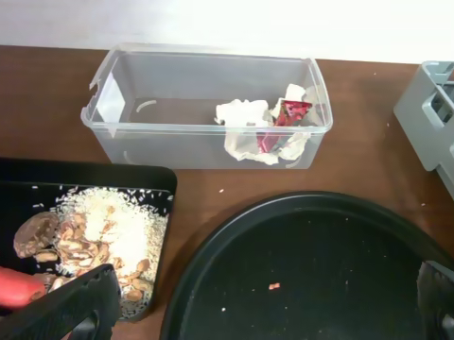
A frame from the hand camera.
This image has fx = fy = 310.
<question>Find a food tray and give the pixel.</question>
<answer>[5, 189]</answer>
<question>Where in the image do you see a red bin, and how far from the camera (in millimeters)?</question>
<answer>Not in view.</answer>
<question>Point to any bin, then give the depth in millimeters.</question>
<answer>[156, 94], 522mm</answer>
